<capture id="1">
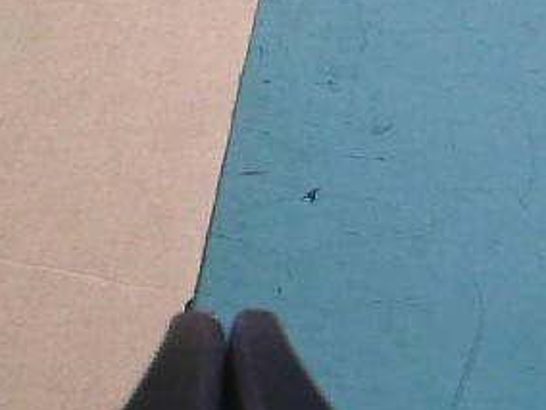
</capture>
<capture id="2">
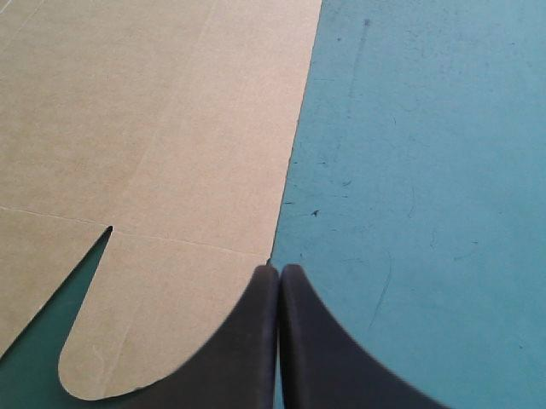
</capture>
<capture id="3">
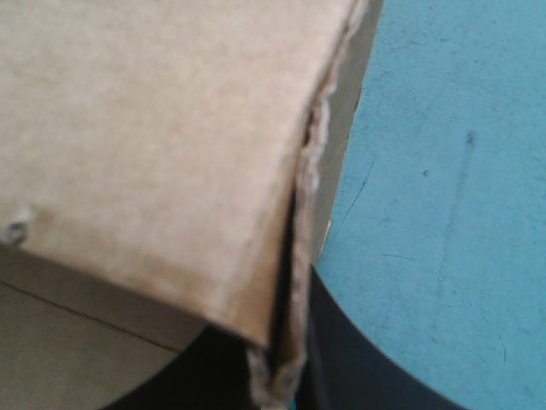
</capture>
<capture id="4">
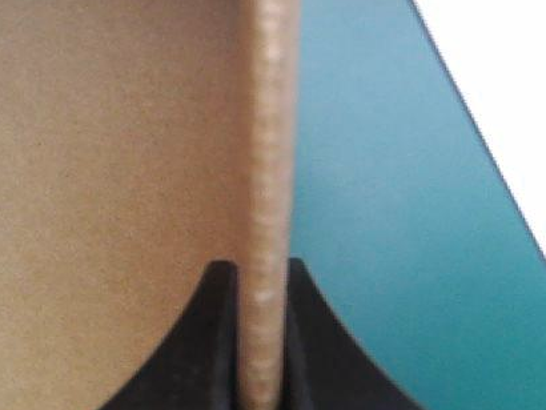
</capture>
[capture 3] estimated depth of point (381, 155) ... 26.1 cm
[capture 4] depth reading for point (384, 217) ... 27.7 cm
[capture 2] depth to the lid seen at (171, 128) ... 31.2 cm
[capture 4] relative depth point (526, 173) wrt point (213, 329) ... 21.3 cm
